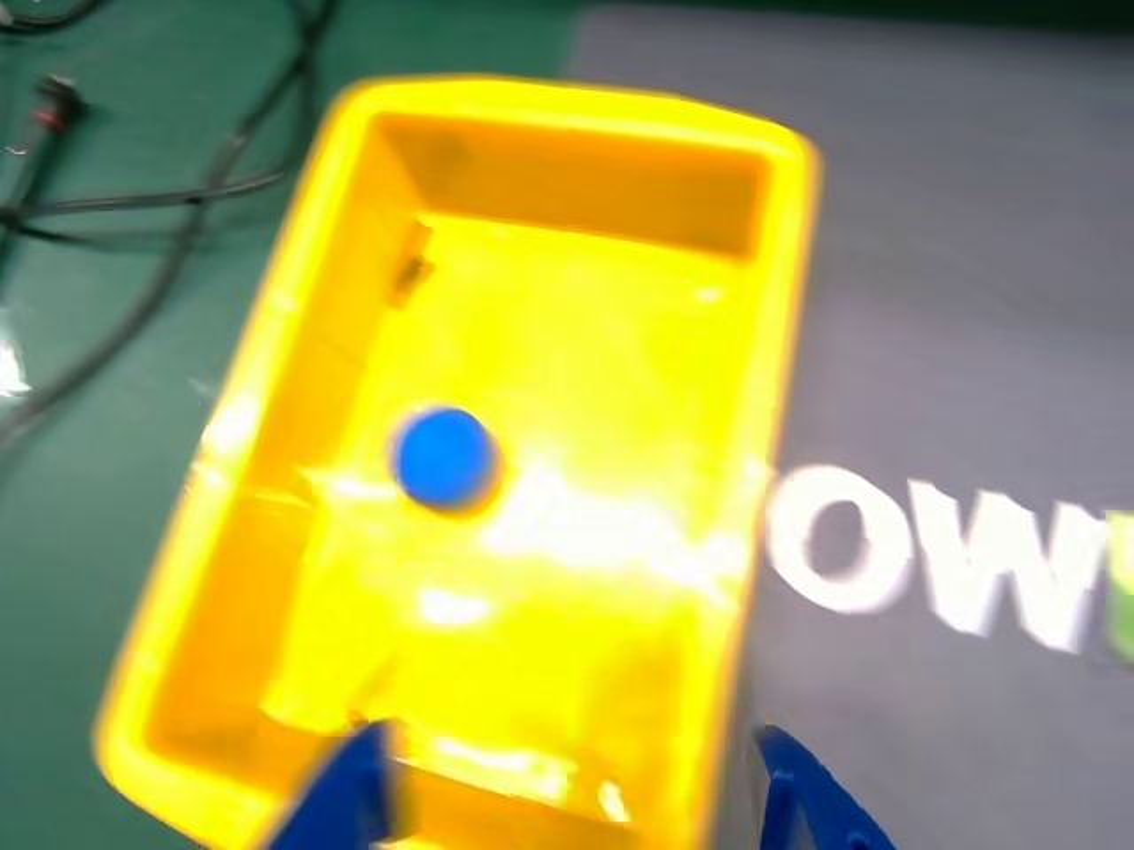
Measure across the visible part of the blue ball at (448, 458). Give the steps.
True size ≈ 3.1 cm
Endpoints: (394, 458), (495, 458)
Size in the image = 495 - 394 = 101 px
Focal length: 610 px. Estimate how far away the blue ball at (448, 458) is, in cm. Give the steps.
Distance from the camera = focal length × true size / size in the image = 610 × 3.1 / 101 = 18.7 cm
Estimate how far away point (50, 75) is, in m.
0.267
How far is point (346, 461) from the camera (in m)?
0.213
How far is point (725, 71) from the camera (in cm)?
23.2
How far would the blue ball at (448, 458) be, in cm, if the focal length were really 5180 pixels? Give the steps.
Distance from the camera = focal length × true size / size in the image = 5180 × 3.1 / 101 = 159.0 cm
